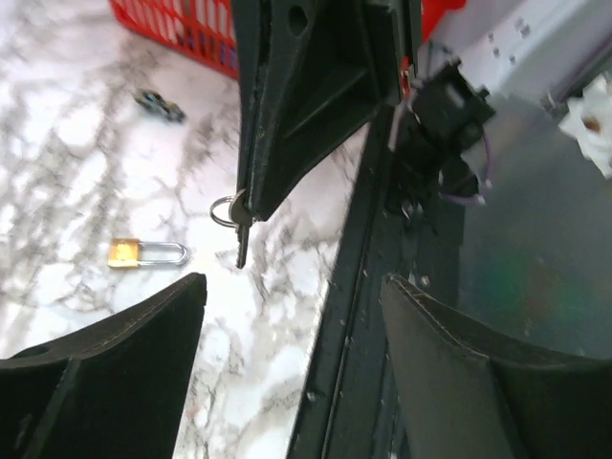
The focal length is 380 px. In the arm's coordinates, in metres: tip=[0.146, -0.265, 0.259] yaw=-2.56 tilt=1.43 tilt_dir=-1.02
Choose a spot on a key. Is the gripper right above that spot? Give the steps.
Key: at (241, 215)
Spot straight below the gripper: (240, 384)
Gap right in the picture ≈ -0.022 m
Gap up in the picture ≈ 0.032 m
Picture right, in the arm's axes = (cos(yaw), sin(yaw)) = (cos(-2.56), sin(-2.56)) = (-0.836, -0.549)
Picture up, in the arm's axes = (-sin(yaw), cos(yaw)) = (0.549, -0.836)
Move = gap right * picture right + gap up * picture up = -0.022 * (-0.836, -0.549) + 0.032 * (0.549, -0.836) = (0.036, -0.015) m
Target = tip + move = (0.146, -0.265) + (0.036, -0.015) = (0.182, -0.280) m
Distance to move = sqrt(0.036^2 + (-0.015)^2) = 0.039 m
Lined up (within 0.02 m)? 0.039 >= 0.02, so no
